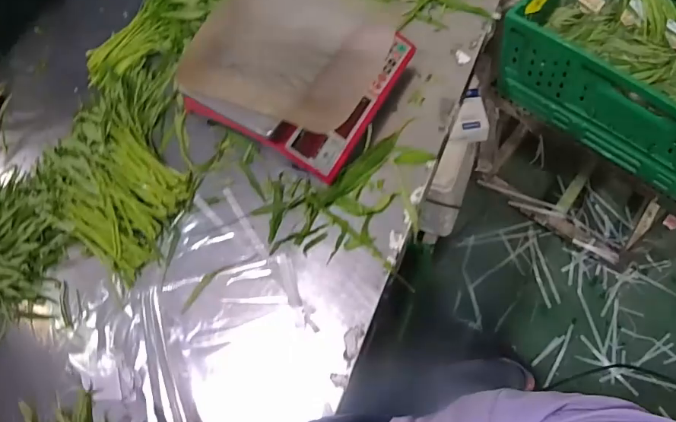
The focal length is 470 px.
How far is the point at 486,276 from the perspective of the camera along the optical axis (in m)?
1.388

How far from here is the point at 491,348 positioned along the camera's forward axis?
1273mm

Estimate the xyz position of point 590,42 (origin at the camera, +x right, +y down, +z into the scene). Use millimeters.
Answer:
(491, -325, 778)

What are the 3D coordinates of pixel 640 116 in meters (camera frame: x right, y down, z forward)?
(0.550, -0.159, 0.716)

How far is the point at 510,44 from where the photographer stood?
823 mm

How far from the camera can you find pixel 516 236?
142.3cm

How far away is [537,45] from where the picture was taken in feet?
2.562

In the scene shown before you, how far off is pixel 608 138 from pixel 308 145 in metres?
0.597

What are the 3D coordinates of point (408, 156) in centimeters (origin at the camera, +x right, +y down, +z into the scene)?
(11.1, -8.6, 73.2)

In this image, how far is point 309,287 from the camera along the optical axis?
0.685 meters

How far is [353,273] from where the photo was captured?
67.8 centimetres

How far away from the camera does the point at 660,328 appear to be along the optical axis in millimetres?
1197

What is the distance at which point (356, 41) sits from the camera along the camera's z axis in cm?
69.7
